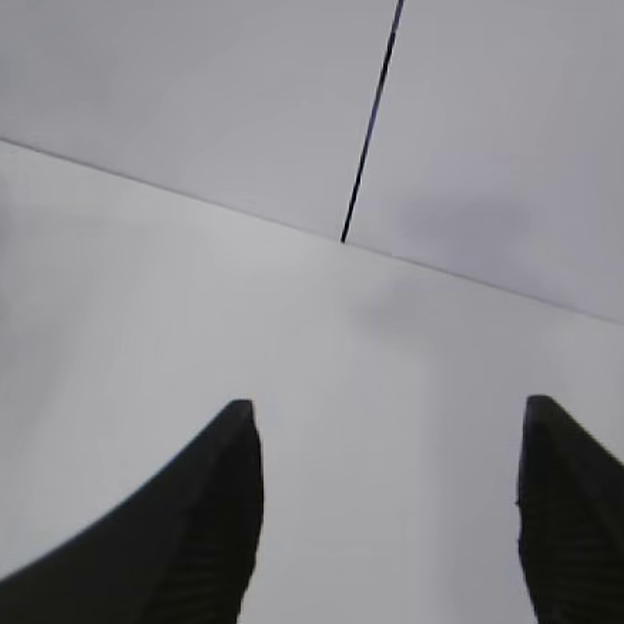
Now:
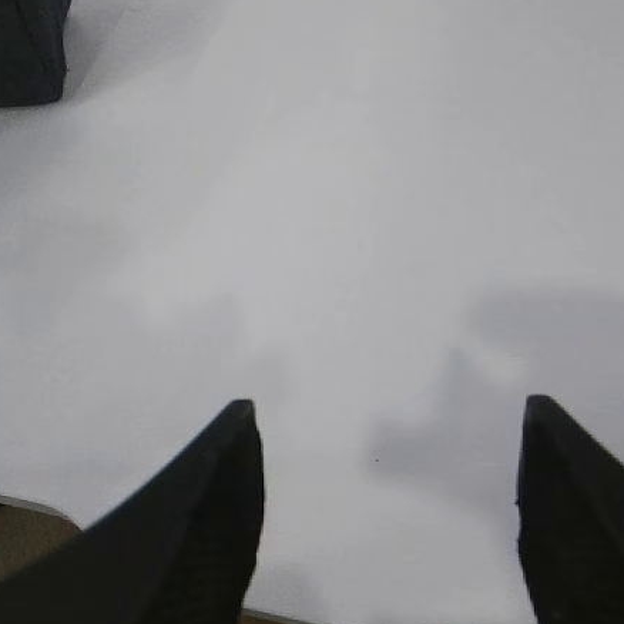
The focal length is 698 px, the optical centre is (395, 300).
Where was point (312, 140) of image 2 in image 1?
hidden
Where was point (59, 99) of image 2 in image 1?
out of view
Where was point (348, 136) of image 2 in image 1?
hidden
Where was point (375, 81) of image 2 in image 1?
hidden
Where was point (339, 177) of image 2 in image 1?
hidden
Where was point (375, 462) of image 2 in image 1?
out of view
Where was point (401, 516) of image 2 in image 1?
out of view
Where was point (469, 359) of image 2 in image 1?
out of view
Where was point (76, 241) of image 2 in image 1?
out of view
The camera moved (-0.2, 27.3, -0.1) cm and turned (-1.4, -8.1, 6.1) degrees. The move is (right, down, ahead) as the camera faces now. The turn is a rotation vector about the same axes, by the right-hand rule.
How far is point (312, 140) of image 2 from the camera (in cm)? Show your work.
In image 1: hidden, so can't triangulate
Depth by eye ≈ 48.5 cm
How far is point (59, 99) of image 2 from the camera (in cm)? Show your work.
In image 1: out of view, so can't triangulate
Depth by eye ≈ 50.1 cm
